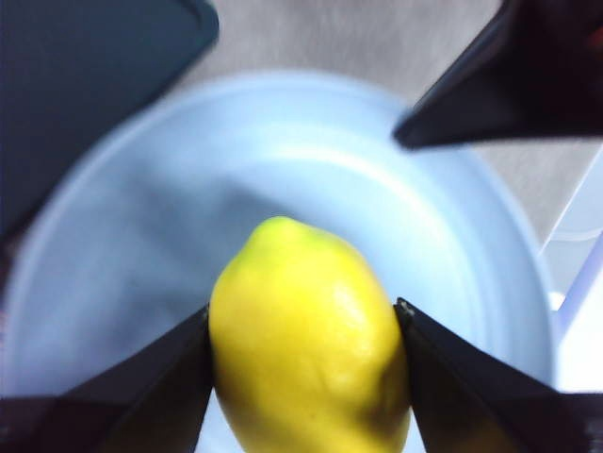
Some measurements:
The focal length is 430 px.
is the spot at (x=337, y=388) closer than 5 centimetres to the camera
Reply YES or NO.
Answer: NO.
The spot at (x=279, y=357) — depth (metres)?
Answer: 0.100 metres.
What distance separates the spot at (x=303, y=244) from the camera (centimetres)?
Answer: 11.5 centimetres.
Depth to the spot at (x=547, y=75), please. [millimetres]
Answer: 112 millimetres.
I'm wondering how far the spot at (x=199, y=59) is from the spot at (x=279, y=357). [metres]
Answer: 0.269 metres.
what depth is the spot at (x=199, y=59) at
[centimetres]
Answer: 31.0 centimetres.
